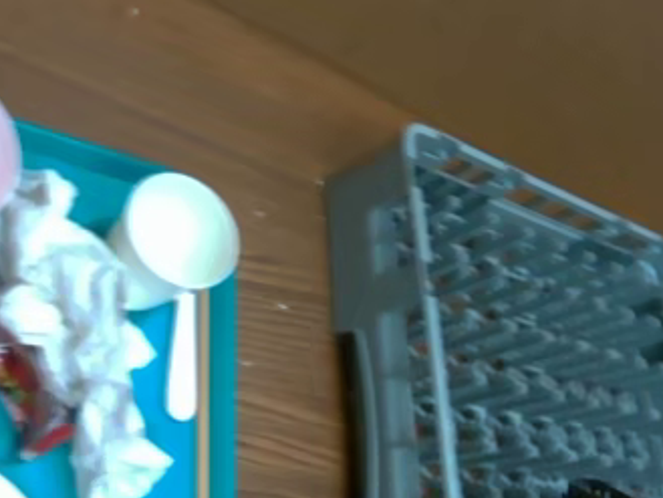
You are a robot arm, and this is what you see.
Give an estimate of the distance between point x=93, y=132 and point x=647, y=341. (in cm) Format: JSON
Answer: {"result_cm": 68.9}
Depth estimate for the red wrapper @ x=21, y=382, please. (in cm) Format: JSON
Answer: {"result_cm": 36.1}
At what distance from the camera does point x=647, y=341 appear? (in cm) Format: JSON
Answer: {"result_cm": 83.4}
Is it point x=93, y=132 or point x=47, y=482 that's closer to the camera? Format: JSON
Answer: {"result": "point x=47, y=482"}
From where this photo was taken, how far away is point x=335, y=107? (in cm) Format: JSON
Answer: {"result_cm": 69.2}
